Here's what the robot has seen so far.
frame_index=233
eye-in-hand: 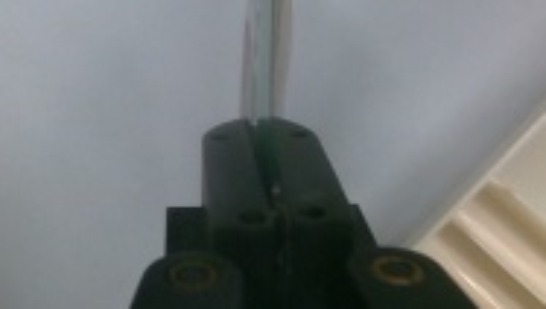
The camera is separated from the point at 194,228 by 4 inches.
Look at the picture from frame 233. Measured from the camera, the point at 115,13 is 14 inches away.
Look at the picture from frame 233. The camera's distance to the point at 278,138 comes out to 5 inches.
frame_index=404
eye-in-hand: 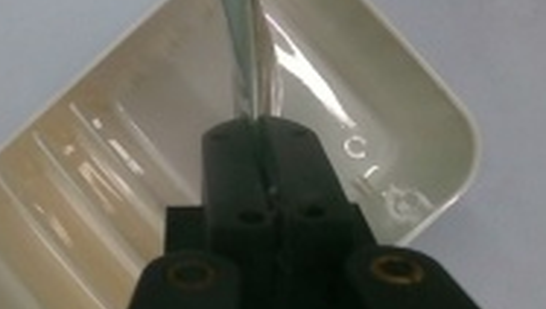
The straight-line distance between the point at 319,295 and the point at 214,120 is 10 inches.
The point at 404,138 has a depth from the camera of 13 inches.
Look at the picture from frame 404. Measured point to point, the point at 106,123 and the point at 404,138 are 6 inches apart.
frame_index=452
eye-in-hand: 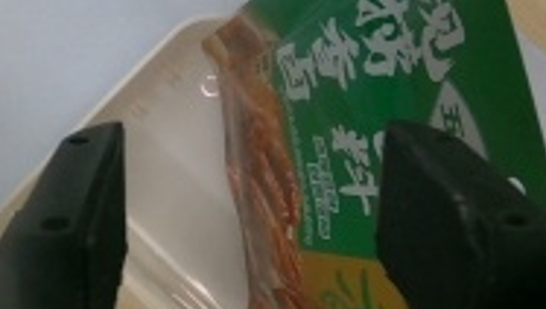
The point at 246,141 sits 12 inches from the camera.
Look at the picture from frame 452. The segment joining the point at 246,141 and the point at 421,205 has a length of 9 inches.
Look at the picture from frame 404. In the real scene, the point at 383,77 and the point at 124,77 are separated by 5 inches, point to point.
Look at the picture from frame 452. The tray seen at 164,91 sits 13 inches from the camera.
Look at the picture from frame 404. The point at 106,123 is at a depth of 13 inches.
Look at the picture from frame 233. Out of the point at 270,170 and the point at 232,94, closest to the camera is the point at 270,170.
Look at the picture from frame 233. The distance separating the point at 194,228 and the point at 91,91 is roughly 11 inches.
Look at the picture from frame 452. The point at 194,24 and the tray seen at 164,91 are 2 inches apart.
